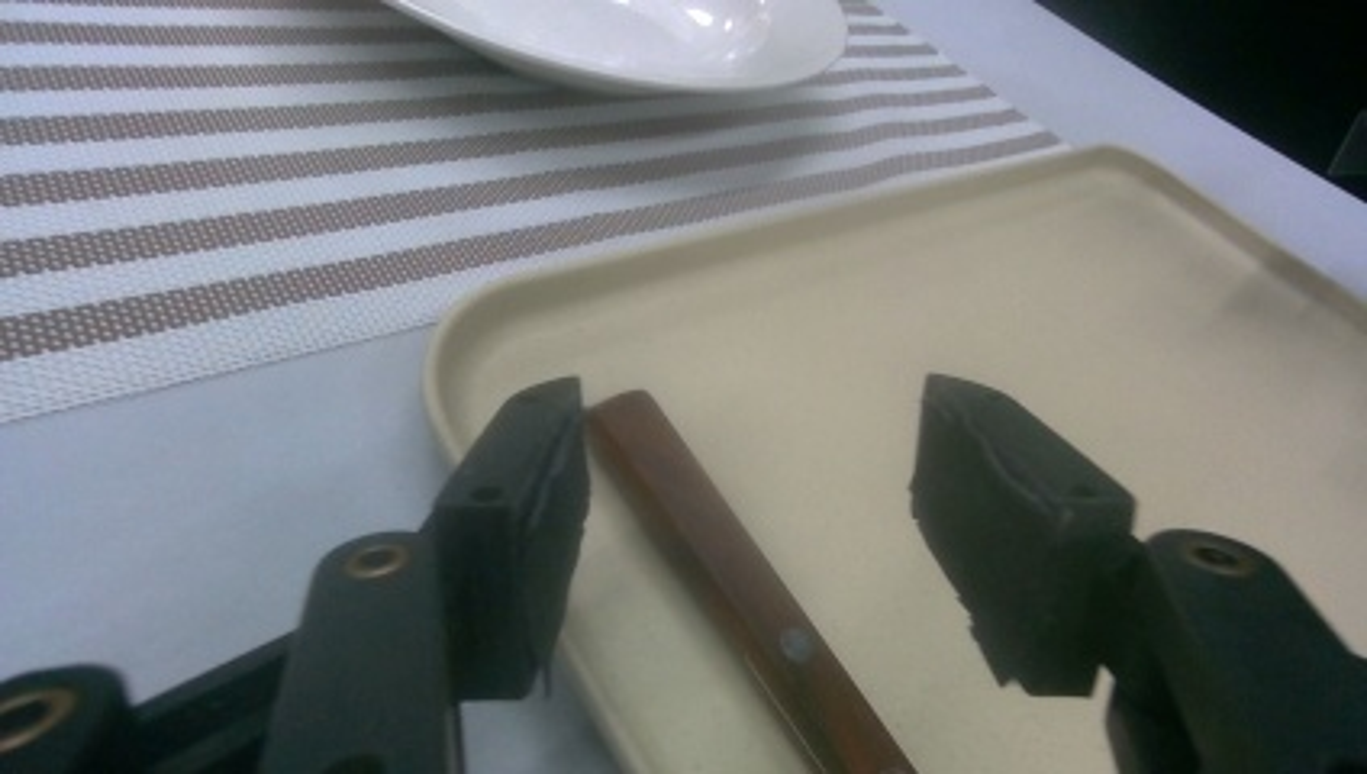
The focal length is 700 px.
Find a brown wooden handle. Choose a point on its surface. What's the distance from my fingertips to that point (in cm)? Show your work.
Where the fingertips would meet: pixel (743, 433), depth ≈ 11.4 cm
Brown wooden handle: pixel (701, 536), depth ≈ 13.5 cm
Ahead = object depth − fingertip depth = 13.5 − 11.4 = 2.1 cm
Right of the fingertips ≈ -0.6 cm
Down from the fingertips ≈ 2.1 cm
Distance = √(ahead² + right² + down²) = √(2.1² + (-0.6)² + 2.1²) = 3.0 cm
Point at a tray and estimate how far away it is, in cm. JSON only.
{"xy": [1052, 278], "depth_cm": 26.2}
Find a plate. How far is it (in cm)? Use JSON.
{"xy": [623, 46], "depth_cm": 27.5}
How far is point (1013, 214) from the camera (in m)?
0.285
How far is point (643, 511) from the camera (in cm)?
14.2
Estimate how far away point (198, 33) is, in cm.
20.8
